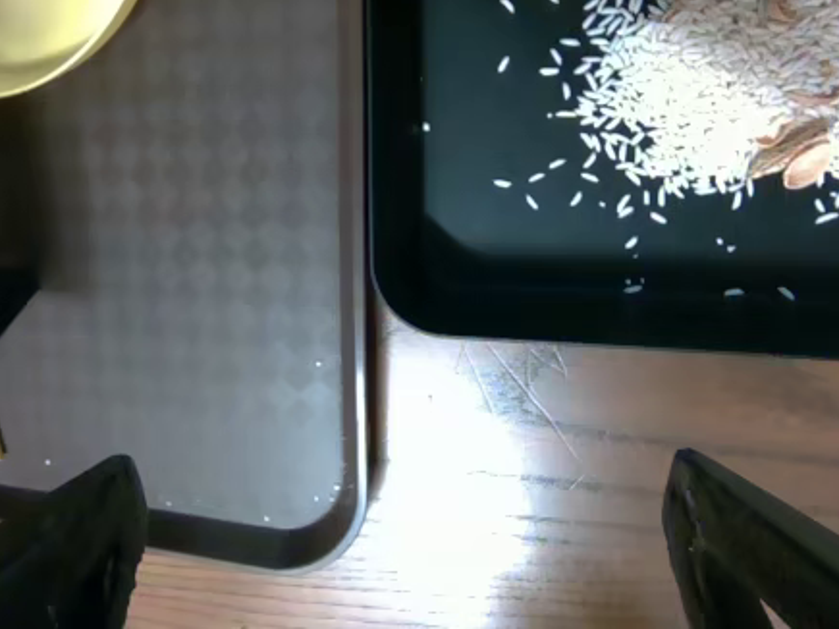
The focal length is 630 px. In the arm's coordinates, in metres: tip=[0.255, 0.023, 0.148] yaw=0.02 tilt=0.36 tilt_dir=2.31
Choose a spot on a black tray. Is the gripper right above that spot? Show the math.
Black tray: at (488, 269)
Spot straight below the gripper: (481, 322)
Offset right in the picture ≈ -0.001 m
Offset up in the picture ≈ 0.014 m
Picture right, in the arm's axes = (cos(yaw), sin(yaw)) = (cos(0.02), sin(0.02)) = (1.000, 0.020)
Picture up, in the arm's axes = (-sin(yaw), cos(yaw)) = (-0.020, 1.000)
Move = offset right × picture right + offset up × picture up = -0.001 × (1.000, 0.020) + 0.014 × (-0.020, 1.000) = (-0.001, 0.014) m
Goal = tip + move = (0.255, 0.023) + (-0.001, 0.014) = (0.254, 0.037) m
Length of the move = √((-0.001)² + 0.014²) = 0.014 m
Lined up (within 0.02 m)? 0.014 < 0.02, so yes
